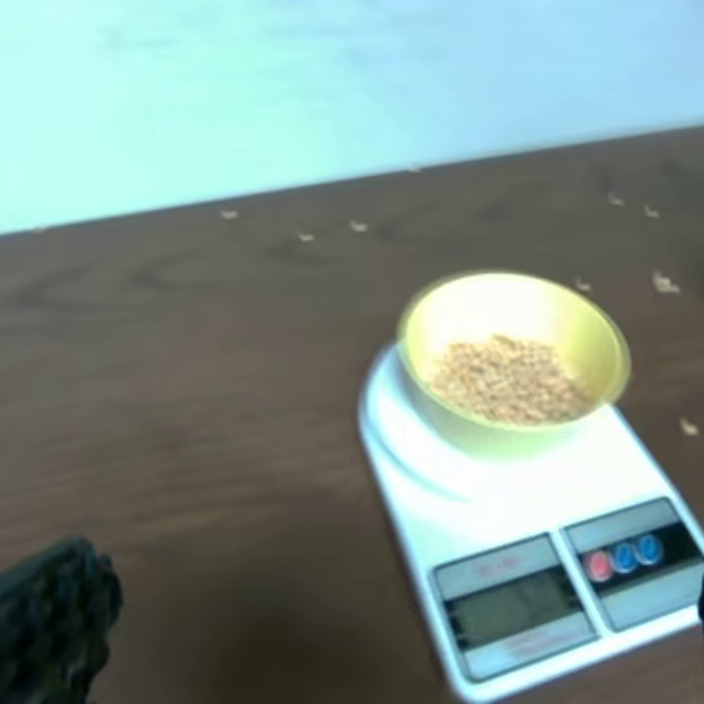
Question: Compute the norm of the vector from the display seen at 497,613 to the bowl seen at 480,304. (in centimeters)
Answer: Approximately 17.5 cm.

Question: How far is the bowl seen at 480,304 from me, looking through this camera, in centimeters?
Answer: Roughly 38.6 cm.

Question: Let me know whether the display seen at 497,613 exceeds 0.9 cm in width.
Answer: yes

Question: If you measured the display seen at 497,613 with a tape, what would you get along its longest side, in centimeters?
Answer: It's about 5.9 cm long.

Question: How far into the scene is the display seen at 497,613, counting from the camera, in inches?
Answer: It's 11.8 in away.

